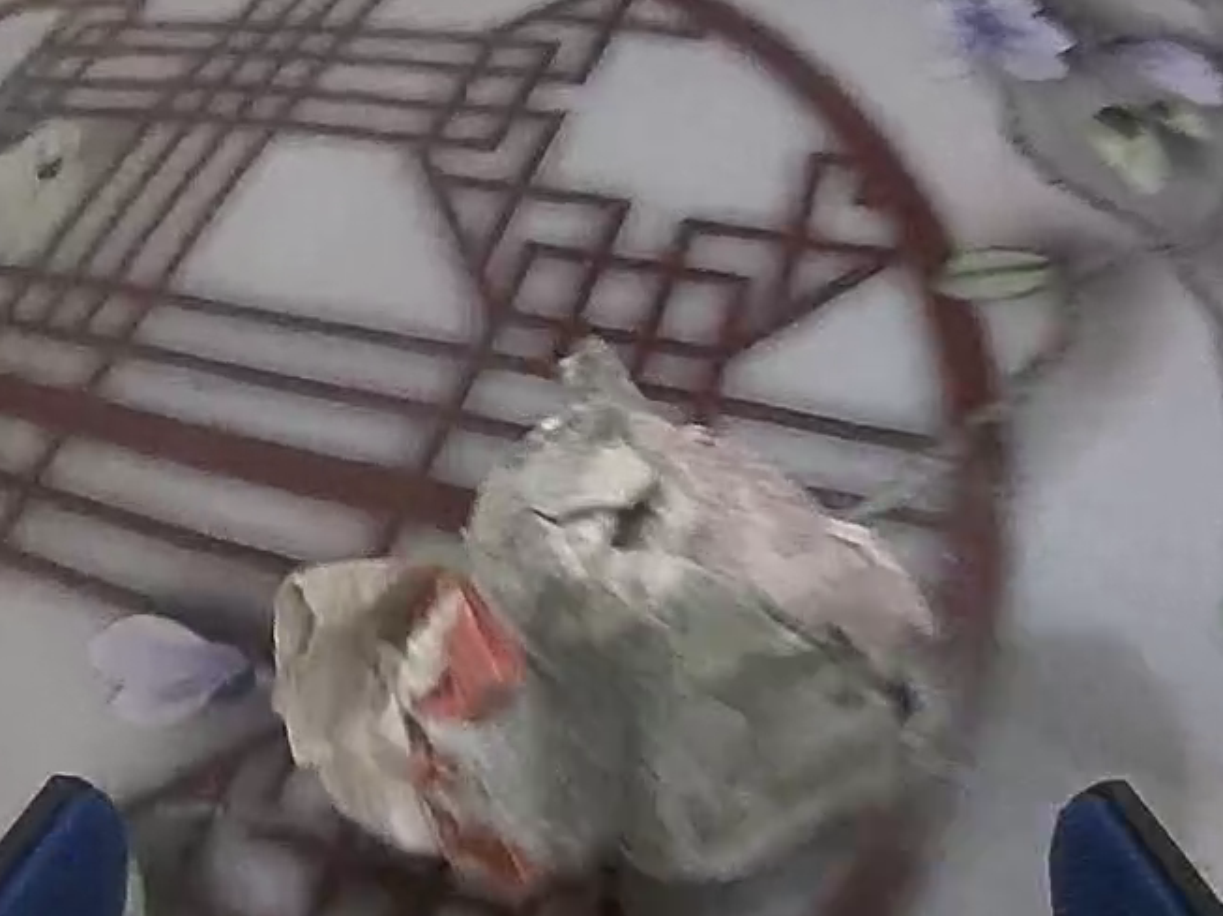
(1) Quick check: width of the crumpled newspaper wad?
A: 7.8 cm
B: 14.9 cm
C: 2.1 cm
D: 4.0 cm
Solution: A
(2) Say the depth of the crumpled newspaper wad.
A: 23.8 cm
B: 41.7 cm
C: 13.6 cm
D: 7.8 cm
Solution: C
